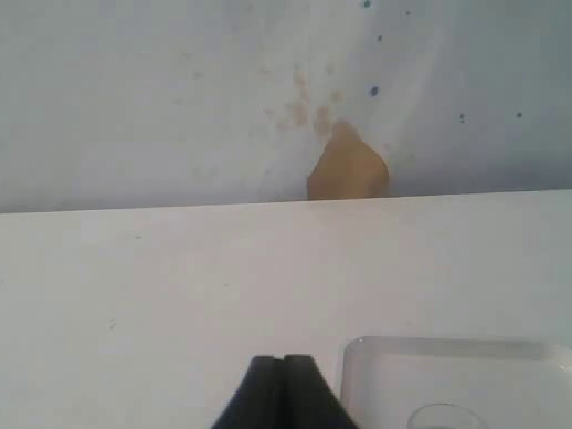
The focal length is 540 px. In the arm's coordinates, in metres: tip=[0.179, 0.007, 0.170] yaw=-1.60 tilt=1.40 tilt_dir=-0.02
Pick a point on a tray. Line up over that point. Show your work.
Tray: at (452, 352)
Spot straight below the gripper: below the image
Error right in the image ~ 0.124 m
Error up in the image ~ 0.236 m
Image right, in the arm's axes = (cos(yaw), sin(yaw)) = (cos(-1.60), sin(-1.60)) = (-0.029, -1.000)
Image up, in the arm's axes = (-sin(yaw), cos(yaw)) = (1.000, -0.029)
Move = error right * image right + error up * image up = 0.124 * (-0.029, -1.000) + 0.236 * (1.000, -0.029) = (0.232, -0.131) m
Target = tip + move = (0.179, 0.007) + (0.232, -0.131) = (0.411, -0.124) m
Length of the move = sqrt(0.232**2 + (-0.131)**2) = 0.266 m
Lined up to begin with (within 0.02 m)? 0.266 >= 0.02, so no
